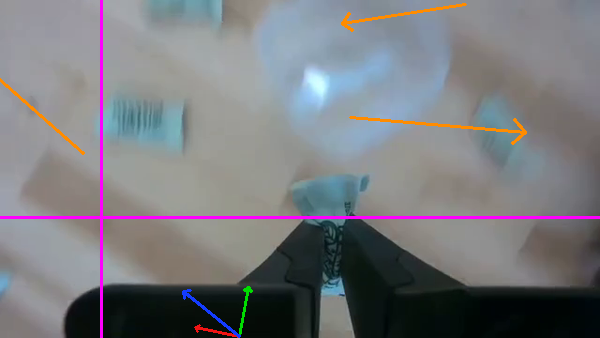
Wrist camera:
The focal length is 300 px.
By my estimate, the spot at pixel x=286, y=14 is 8 inches from the camera.
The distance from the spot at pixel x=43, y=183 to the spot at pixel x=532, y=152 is 13 inches.
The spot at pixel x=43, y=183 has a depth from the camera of 8 inches.
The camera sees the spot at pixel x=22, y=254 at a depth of 8 inches.
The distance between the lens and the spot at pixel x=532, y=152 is 8 inches.
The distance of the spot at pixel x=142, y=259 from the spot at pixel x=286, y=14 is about 8 inches.
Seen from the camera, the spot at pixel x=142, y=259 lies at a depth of 8 inches.
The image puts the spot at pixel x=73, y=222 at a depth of 8 inches.
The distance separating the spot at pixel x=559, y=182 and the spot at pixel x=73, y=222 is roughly 13 inches.
